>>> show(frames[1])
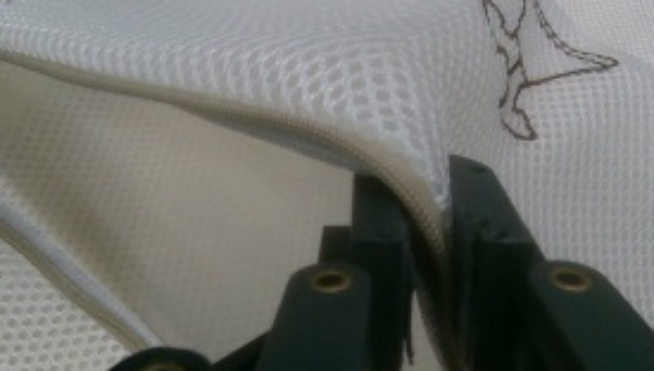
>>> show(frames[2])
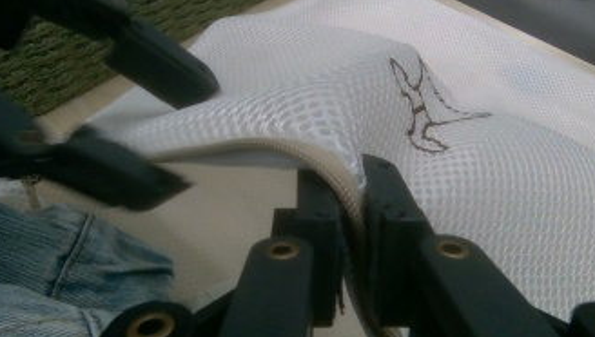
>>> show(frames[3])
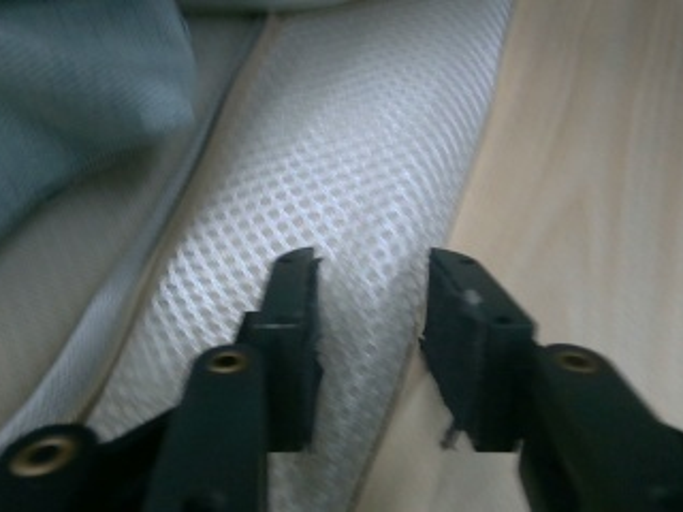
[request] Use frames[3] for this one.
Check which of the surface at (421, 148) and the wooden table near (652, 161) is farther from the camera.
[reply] the wooden table near (652, 161)
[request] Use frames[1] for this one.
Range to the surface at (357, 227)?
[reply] 85 mm
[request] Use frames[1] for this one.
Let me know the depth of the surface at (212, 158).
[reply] 204 mm
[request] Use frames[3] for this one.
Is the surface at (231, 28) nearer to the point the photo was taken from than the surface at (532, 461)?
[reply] no
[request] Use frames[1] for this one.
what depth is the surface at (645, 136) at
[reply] 202 mm
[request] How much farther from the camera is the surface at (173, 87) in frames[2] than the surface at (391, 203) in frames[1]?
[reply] 82 mm
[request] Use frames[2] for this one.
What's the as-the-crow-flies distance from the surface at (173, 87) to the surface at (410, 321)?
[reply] 141 mm
